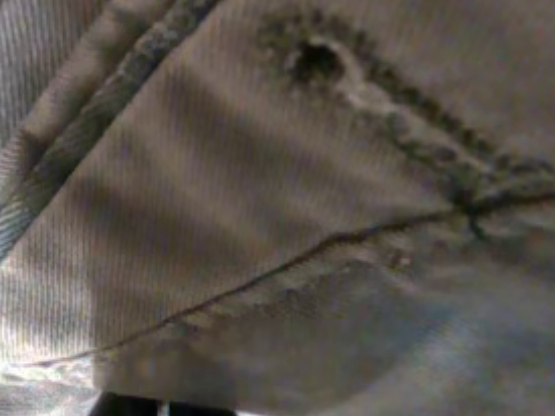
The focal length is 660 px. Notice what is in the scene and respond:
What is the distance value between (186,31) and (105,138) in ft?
0.059

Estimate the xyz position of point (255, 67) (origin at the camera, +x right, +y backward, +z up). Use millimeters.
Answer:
(-3, -73, 16)

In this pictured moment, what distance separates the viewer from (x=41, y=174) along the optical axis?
3.21 inches

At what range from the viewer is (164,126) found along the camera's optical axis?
7.9cm

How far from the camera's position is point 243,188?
0.277 feet

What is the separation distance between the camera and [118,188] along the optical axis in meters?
0.084

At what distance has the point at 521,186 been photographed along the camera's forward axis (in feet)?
0.269

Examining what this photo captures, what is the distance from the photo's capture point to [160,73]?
7.4 cm

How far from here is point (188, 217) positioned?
0.087 metres

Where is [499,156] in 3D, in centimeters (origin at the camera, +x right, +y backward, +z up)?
(2.5, -8.0, 0.6)

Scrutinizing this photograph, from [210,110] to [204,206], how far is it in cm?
1.5

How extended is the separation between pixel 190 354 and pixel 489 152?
5.2 centimetres

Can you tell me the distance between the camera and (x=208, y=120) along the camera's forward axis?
0.256 feet

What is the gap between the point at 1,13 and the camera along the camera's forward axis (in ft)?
0.225

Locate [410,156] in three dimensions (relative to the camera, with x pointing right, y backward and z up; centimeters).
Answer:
(1.5, -8.0, 0.6)

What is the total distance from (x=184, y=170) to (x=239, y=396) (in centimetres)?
4.1
